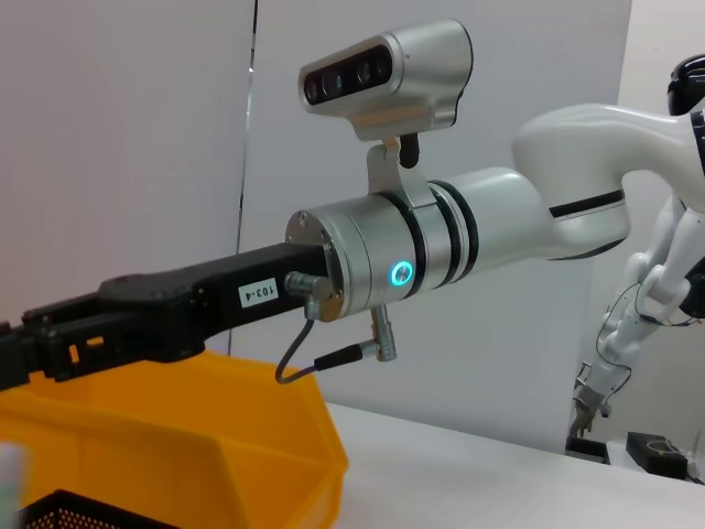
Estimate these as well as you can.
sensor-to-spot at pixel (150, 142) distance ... 63.4 cm
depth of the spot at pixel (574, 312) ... 70.2 cm
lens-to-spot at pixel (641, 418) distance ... 223.5 cm
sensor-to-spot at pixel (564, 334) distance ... 70.7 cm
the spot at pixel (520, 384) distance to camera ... 72.5 cm
